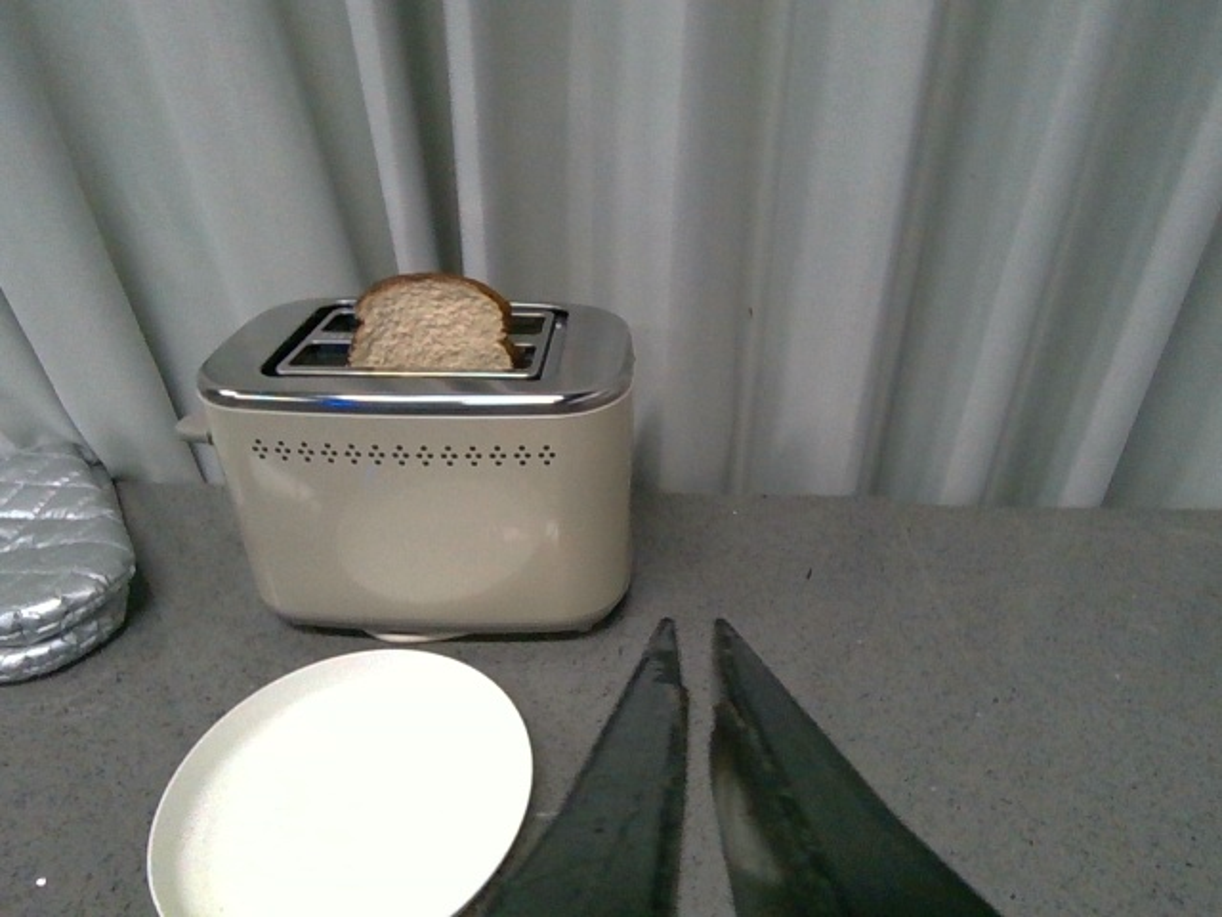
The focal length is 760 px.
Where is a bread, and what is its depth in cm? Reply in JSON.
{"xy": [422, 323], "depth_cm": 44.9}
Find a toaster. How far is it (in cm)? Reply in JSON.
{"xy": [413, 505], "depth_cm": 44.0}
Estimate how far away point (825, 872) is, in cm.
6.0
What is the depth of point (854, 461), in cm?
65.3
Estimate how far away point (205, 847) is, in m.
0.372
